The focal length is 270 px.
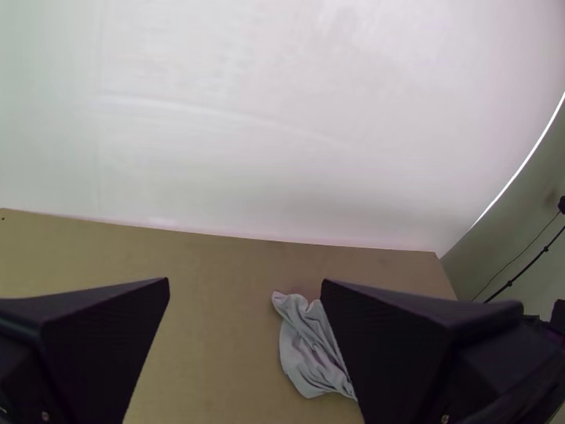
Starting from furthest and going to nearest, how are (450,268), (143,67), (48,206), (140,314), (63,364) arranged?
(450,268) > (48,206) > (143,67) > (140,314) > (63,364)

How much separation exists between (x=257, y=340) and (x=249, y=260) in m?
0.16

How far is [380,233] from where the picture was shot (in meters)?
0.73

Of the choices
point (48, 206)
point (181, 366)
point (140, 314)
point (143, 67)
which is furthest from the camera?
point (48, 206)

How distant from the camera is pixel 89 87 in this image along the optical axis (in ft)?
0.89

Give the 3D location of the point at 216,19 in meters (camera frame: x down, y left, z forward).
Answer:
(-0.238, 0.072, 0.264)

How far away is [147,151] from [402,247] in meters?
0.79

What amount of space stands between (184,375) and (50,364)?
35.9cm

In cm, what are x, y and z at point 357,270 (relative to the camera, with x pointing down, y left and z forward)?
(13.6, -17.9, 61.5)

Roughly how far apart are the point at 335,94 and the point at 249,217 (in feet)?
0.94

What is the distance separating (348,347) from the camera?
0.08 m

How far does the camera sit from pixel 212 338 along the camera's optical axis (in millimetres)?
373

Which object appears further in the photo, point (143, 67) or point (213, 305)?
point (213, 305)

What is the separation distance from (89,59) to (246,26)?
0.21m

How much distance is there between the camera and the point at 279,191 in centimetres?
51.3

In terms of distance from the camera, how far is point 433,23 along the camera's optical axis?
1.035ft

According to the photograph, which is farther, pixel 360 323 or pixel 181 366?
pixel 181 366

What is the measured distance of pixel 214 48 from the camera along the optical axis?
293 mm

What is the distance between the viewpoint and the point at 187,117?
356 millimetres

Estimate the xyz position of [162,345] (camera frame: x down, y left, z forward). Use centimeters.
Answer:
(19.5, 16.9, 33.2)

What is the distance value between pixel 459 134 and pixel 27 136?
0.86 metres

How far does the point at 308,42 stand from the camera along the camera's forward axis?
12.53 inches

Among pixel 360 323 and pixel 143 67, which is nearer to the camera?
pixel 360 323
